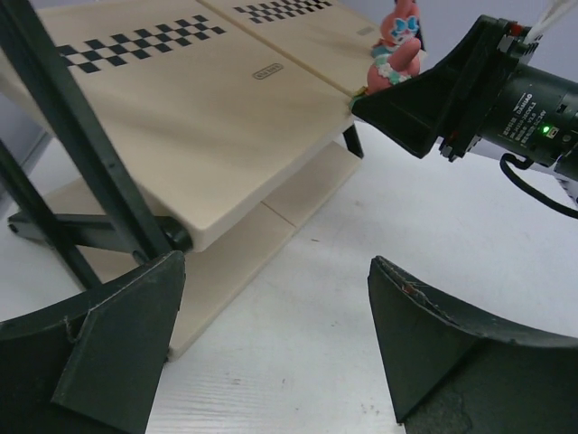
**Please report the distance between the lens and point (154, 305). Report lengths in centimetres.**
11.8 cm from the camera.

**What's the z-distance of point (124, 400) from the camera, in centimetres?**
Depth: 9.7 cm.

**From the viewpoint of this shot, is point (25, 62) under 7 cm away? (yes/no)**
no

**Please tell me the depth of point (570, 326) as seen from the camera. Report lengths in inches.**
Its depth is about 23.1 in.

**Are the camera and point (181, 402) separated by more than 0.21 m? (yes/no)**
yes

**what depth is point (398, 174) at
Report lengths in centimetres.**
About 70.5 cm.

